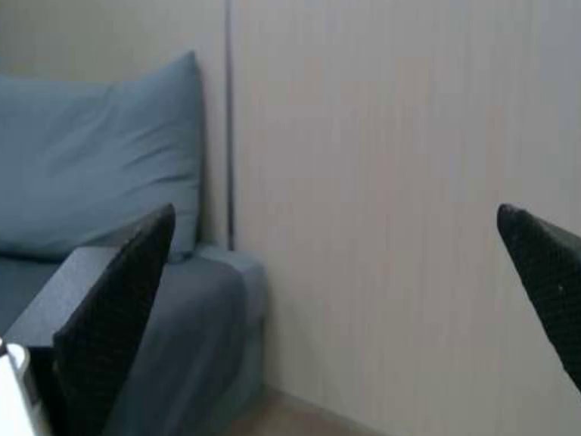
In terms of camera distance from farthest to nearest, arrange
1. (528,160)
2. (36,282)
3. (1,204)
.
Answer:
1. (1,204)
2. (36,282)
3. (528,160)

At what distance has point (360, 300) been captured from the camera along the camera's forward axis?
0.860 meters

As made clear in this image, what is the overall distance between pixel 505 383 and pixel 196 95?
88.5cm

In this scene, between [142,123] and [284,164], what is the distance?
1.225ft

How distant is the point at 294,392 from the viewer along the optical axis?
1.010 metres

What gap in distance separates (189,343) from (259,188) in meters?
0.364

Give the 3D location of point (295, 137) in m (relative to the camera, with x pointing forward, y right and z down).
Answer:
(0.884, 0.013, -0.143)

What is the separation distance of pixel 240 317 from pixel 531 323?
0.593 metres

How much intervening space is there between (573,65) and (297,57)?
0.525 meters

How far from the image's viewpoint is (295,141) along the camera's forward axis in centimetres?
88.5

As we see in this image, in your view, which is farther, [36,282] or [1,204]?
[1,204]

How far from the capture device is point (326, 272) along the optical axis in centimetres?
89.9

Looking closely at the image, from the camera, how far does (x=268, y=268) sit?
99.1cm

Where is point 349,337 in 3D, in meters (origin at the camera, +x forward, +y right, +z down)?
(0.894, 0.143, 0.218)

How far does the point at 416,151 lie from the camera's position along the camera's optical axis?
0.735 metres

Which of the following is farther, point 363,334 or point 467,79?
point 363,334

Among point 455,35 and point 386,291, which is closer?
point 455,35

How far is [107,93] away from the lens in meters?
1.013

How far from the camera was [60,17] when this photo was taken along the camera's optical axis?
130.7cm

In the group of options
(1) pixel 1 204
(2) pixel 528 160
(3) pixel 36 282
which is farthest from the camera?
(1) pixel 1 204

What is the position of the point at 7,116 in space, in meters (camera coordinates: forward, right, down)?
(1.001, -0.743, -0.200)

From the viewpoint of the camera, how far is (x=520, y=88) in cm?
62.1

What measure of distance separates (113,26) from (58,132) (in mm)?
350
